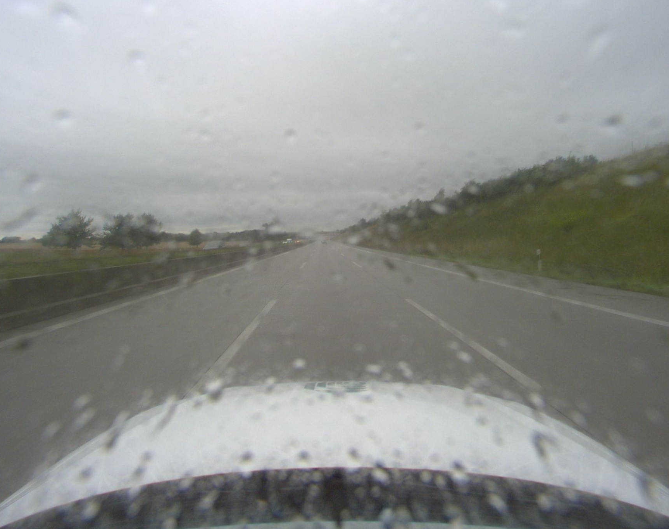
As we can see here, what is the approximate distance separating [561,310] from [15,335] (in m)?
10.4

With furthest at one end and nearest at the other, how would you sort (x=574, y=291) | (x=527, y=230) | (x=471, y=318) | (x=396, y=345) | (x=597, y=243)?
(x=527, y=230) → (x=597, y=243) → (x=574, y=291) → (x=471, y=318) → (x=396, y=345)

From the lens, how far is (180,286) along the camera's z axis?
13.3 metres

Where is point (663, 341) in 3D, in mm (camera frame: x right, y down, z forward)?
(4769, 1091, 5597)

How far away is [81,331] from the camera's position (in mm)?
6711

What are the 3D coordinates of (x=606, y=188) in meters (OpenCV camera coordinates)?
(20.78, -5.76, 28.69)

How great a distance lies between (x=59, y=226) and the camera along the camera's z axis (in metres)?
55.6

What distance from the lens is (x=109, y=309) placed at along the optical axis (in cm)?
889

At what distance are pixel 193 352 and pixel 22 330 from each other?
4.02 m

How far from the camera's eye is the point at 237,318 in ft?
24.8

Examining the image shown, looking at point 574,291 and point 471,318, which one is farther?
point 574,291

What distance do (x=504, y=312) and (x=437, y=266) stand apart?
45.2ft

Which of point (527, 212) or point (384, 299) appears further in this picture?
point (527, 212)

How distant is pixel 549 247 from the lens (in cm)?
2280

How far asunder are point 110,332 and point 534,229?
2936 cm

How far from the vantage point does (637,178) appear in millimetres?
26797

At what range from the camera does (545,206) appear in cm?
3505

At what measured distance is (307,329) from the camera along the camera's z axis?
664 cm

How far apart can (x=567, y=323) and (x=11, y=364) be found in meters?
8.56

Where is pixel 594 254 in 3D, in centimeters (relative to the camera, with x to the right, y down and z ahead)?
(1245, -51, 1818)

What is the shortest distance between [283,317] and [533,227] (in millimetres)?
27333

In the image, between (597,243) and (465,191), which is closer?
(597,243)

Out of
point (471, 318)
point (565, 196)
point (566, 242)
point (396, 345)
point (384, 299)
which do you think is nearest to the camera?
point (396, 345)
